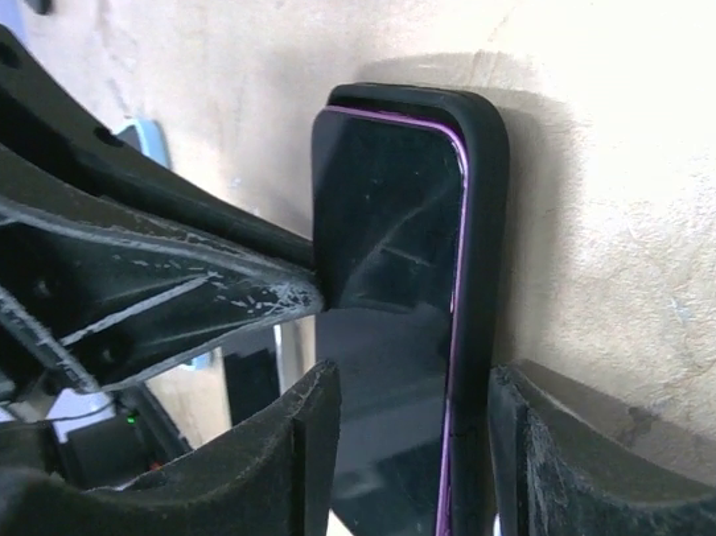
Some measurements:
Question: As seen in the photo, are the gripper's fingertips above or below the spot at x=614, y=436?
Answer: Above.

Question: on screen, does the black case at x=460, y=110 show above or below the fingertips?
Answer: Above.

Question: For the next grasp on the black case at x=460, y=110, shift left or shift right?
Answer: Right.

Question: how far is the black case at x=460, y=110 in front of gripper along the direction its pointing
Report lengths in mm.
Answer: 32 mm.

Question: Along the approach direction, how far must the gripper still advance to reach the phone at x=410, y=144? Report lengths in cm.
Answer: 4 cm.

